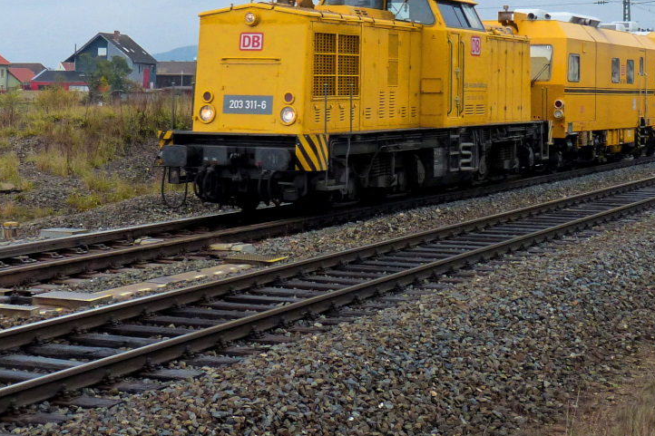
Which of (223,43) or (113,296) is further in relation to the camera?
(223,43)

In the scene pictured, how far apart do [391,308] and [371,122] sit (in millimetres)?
6438

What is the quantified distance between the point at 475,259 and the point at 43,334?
5082mm

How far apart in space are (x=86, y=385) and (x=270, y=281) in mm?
3301

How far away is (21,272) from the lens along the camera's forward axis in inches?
376

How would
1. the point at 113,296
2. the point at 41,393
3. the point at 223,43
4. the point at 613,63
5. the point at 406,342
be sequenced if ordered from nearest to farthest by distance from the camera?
the point at 41,393 < the point at 406,342 < the point at 113,296 < the point at 223,43 < the point at 613,63

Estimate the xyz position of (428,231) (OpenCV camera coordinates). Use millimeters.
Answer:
(1319, 178, 11913)

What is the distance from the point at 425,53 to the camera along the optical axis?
15.3 metres

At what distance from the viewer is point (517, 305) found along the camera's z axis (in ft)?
27.5

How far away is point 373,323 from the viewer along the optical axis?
764cm

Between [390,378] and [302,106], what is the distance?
277 inches

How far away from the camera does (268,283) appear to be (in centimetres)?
927

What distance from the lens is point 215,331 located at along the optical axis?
7.17m

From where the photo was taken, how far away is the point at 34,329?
281 inches

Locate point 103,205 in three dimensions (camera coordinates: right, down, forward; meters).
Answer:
(-3.89, -0.23, 16.48)

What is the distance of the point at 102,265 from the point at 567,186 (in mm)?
10983

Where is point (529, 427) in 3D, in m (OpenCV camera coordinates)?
(1.35, 1.40, 6.11)

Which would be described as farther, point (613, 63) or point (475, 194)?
point (613, 63)

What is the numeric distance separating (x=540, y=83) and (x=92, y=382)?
49.5 ft

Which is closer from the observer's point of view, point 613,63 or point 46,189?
point 46,189

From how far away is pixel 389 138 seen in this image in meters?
14.2

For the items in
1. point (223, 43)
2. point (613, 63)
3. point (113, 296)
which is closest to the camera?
point (113, 296)

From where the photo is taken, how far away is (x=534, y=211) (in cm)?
1427
